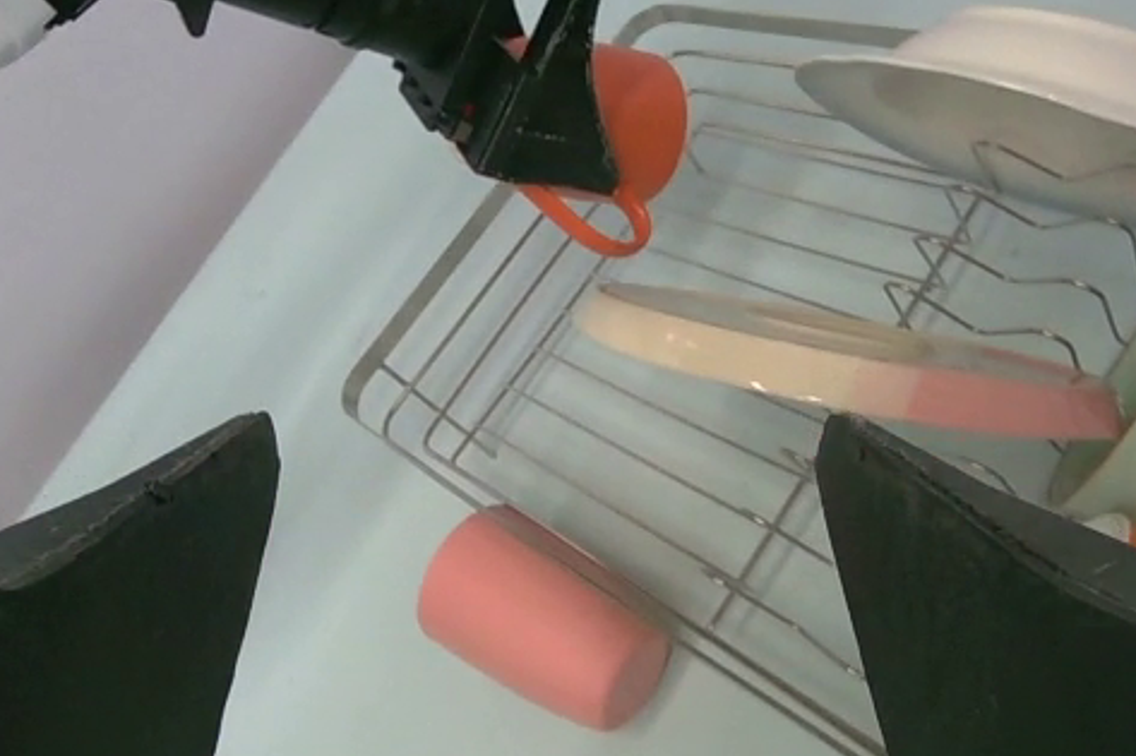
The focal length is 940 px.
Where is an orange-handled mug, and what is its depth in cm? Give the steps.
Position in the image: (642, 94)
Edge pixels: (572, 239), (665, 60)
Size in pixels = √((665 − 572)² + (239 − 60)²) = 202 px
Physical size ≈ 9.8 cm
Distance from the camera = focal length × physical size / size in pixels = 940 × 9.8 / 202 = 45.6 cm
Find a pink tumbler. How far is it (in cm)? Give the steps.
Position in the image: (503, 598)
Edge pixels: (437, 551), (654, 689)
Size in pixels = √((654 − 437)² + (689 − 551)²) = 257 px
Physical size ≈ 11.7 cm
Distance from the camera = focal length × physical size / size in pixels = 940 × 11.7 / 257 = 42.8 cm
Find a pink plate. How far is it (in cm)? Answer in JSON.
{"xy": [839, 363], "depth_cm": 27.0}
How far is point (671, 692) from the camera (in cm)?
44.7
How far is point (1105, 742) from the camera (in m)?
0.072
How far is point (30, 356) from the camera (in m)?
0.787
